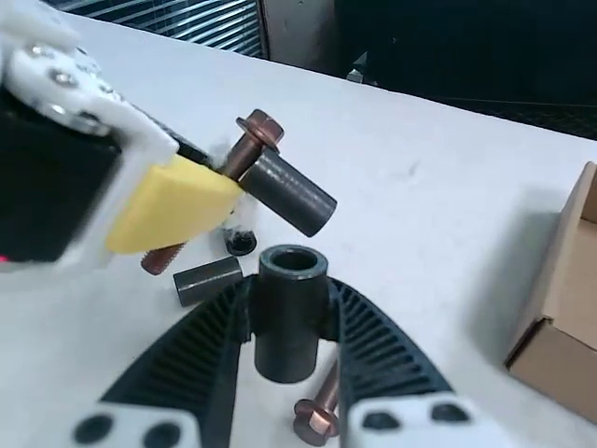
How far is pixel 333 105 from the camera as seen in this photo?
43.1cm

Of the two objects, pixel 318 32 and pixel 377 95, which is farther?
pixel 318 32

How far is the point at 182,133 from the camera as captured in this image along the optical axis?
373 mm

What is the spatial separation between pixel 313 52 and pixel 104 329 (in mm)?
1391

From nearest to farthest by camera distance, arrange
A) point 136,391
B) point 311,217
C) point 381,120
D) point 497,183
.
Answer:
1. point 136,391
2. point 311,217
3. point 497,183
4. point 381,120

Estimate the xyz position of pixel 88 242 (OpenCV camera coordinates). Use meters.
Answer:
(-0.047, 0.004, 0.091)

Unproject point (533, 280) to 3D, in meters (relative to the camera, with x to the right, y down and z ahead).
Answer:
(0.139, 0.034, 0.259)

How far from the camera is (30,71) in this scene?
0.065 m

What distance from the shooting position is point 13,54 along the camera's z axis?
65 millimetres

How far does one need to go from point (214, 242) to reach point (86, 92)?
0.638 feet

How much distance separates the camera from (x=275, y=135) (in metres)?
0.159

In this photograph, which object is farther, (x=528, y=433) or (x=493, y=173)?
(x=493, y=173)

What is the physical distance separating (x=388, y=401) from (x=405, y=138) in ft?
1.096

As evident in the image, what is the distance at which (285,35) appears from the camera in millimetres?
1286

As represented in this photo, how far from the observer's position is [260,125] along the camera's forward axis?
0.512 feet

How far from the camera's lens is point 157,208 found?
0.317ft

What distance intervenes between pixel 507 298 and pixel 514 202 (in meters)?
0.102

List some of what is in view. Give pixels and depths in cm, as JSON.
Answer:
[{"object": "dark sleeve", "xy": [290, 326], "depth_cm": 11.8}]
